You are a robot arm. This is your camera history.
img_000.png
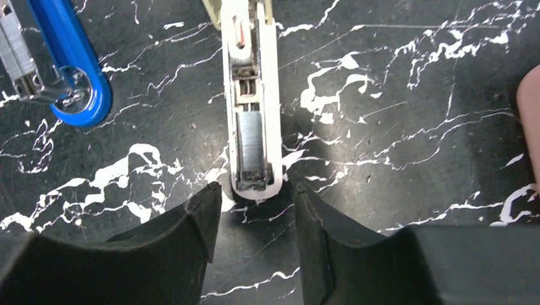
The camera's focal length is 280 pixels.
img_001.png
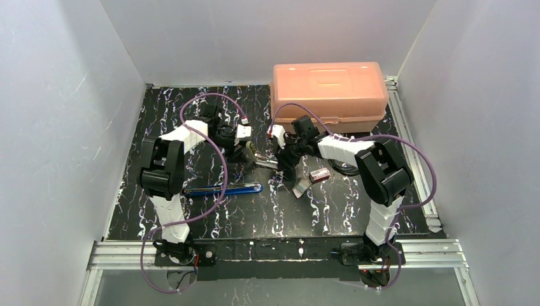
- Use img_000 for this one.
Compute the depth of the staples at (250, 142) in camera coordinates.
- 0.145 metres
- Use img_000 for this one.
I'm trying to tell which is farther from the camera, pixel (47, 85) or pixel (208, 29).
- pixel (208, 29)
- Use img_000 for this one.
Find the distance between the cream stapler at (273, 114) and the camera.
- 0.147 metres
